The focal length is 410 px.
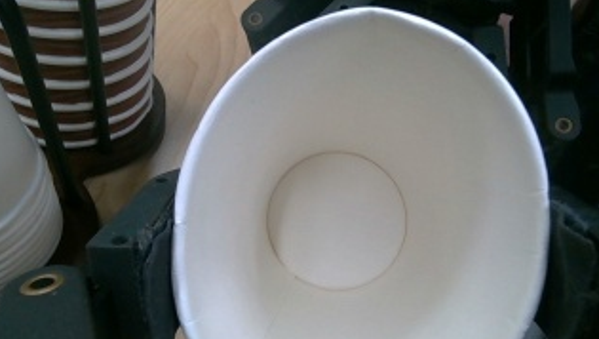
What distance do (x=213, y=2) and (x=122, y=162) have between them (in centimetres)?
20.4

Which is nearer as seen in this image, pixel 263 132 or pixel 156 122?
pixel 263 132

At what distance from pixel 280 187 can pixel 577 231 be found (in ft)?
0.238

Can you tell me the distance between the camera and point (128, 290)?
6.7cm

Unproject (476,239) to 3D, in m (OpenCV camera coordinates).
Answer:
(0.038, 0.015, 0.088)

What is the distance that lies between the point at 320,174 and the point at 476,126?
0.049 m

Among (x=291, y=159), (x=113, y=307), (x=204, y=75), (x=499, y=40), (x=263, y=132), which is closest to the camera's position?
(x=113, y=307)

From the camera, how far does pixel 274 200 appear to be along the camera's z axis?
120 millimetres

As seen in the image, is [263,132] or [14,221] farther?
[14,221]

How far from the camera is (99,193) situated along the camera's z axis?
23.3 centimetres

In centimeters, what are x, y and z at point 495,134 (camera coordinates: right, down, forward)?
(3.8, -0.7, 8.1)

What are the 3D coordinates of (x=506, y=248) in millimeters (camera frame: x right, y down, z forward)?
(42, 16, 82)

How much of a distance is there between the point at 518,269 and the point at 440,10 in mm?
111

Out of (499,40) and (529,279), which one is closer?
(529,279)

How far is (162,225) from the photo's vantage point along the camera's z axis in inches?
2.99

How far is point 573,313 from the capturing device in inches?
2.76

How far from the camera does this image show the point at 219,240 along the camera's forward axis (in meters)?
0.088

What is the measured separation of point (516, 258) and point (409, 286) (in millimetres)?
28

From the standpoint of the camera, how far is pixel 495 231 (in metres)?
0.085

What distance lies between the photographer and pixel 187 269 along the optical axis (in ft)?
0.253

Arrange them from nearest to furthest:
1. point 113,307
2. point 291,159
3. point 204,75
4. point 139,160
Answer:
point 113,307 < point 291,159 < point 139,160 < point 204,75

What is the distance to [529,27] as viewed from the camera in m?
0.152

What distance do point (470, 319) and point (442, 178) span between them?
3.2 centimetres
